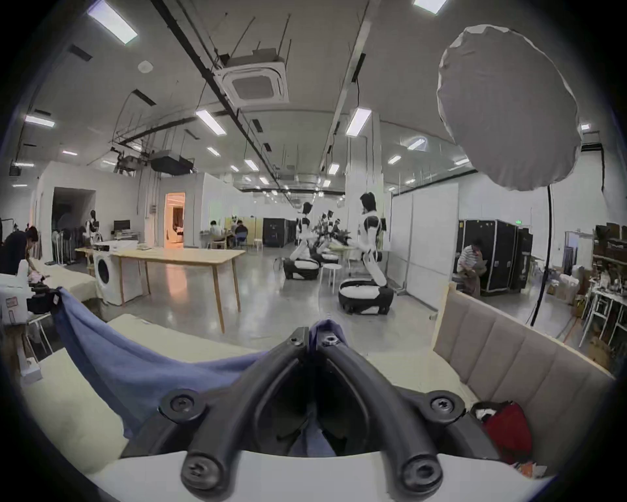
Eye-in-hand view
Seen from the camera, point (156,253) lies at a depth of 169.8 cm.
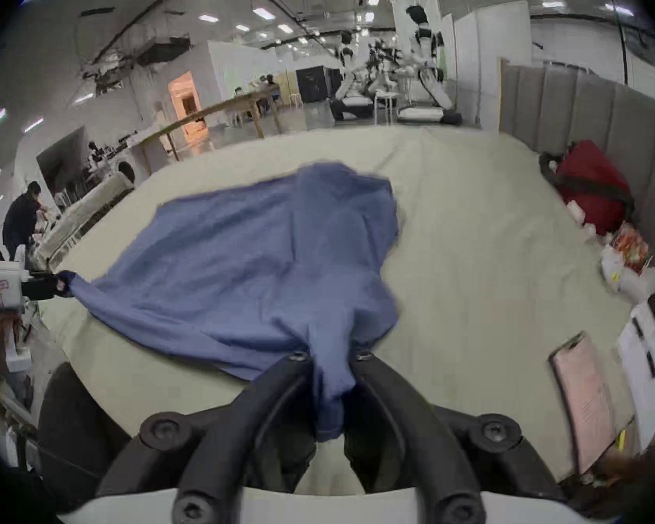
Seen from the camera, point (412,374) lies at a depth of 18.4 cm.
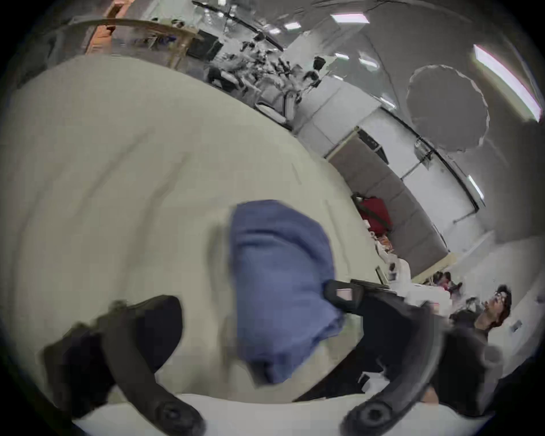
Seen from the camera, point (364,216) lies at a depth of 87.2 cm.
